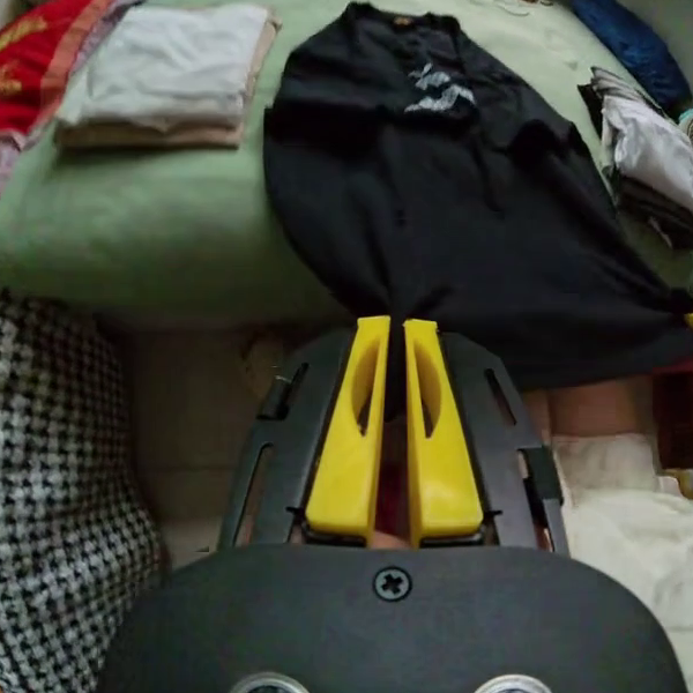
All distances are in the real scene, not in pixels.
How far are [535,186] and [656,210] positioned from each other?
0.287 meters

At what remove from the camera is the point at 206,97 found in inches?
13.45

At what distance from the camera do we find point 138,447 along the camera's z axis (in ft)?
2.384

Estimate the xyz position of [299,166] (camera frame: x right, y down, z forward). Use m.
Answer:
(-0.065, -0.224, 0.375)

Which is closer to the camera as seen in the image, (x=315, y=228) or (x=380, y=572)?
(x=380, y=572)

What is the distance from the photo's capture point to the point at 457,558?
4.9cm

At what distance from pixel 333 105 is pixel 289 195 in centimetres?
17.1

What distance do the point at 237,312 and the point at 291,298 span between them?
0.086 metres

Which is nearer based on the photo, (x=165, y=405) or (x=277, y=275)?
(x=277, y=275)

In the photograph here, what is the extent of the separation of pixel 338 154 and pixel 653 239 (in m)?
0.636

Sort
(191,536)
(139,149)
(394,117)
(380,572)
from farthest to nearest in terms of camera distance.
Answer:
(191,536), (394,117), (139,149), (380,572)

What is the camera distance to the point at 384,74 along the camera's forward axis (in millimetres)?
423

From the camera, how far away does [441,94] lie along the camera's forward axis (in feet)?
1.414

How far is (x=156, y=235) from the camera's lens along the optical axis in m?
0.349

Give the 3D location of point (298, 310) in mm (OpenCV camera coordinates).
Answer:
(-65, -49, 440)

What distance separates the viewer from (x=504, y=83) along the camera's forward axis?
45.9 cm

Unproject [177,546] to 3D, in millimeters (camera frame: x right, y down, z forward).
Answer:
(-450, 503, 690)

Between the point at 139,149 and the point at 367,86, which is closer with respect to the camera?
the point at 139,149

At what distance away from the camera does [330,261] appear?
349 mm

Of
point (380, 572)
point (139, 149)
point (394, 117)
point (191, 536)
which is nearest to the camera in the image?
point (380, 572)

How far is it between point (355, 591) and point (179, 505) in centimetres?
86.9

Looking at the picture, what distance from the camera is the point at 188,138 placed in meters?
0.357

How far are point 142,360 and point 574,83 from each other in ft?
4.407
